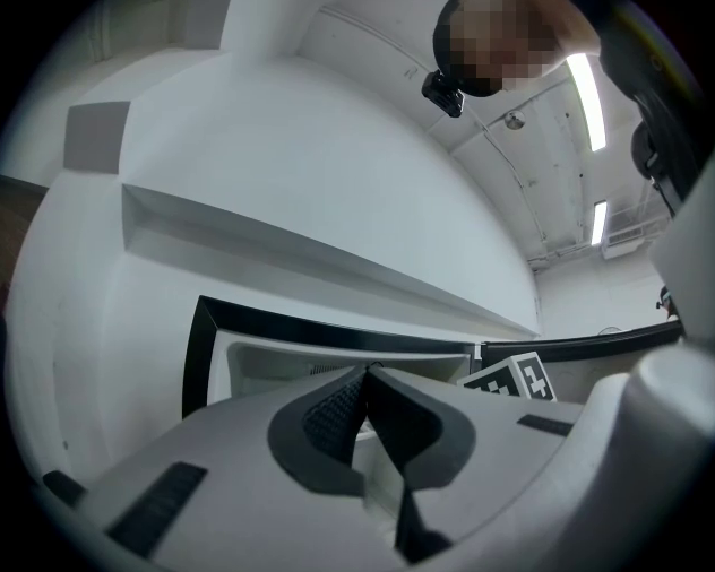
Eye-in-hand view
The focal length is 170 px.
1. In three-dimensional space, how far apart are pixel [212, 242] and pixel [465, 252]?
124.6 centimeters
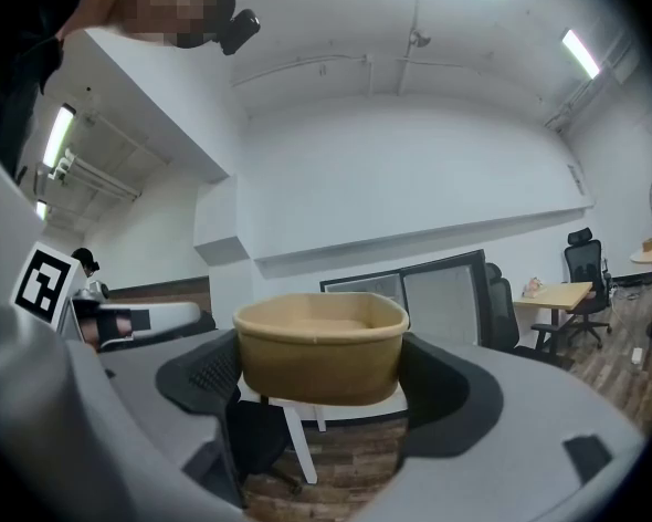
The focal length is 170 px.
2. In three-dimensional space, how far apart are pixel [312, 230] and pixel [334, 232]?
15.5 centimeters
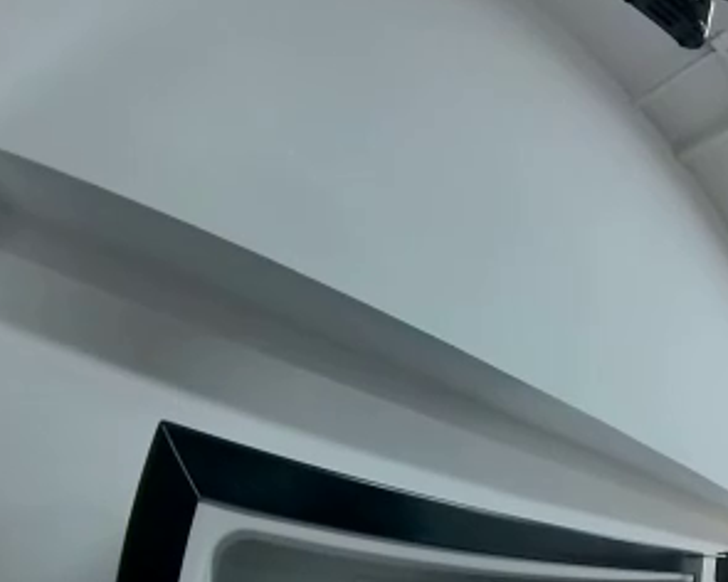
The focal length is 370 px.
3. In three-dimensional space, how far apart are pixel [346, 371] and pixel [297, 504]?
50.1 centimeters
